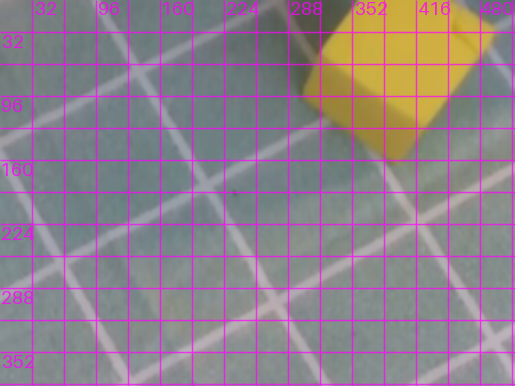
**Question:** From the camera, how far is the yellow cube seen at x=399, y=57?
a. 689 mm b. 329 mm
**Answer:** b. 329 mm

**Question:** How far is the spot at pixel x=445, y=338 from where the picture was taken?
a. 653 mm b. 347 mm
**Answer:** b. 347 mm

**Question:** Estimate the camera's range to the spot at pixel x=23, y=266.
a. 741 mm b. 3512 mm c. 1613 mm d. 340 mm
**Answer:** d. 340 mm

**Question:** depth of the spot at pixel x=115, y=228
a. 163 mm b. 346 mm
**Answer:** b. 346 mm

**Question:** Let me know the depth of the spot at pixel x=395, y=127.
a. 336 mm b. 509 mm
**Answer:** a. 336 mm

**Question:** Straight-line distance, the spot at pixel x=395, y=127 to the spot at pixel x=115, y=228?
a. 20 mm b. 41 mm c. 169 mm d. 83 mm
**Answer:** d. 83 mm

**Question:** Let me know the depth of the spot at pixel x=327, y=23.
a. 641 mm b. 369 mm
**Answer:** b. 369 mm

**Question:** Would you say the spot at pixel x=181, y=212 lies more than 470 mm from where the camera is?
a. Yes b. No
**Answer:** b. No

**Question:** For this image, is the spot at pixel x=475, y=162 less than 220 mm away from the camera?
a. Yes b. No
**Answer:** b. No

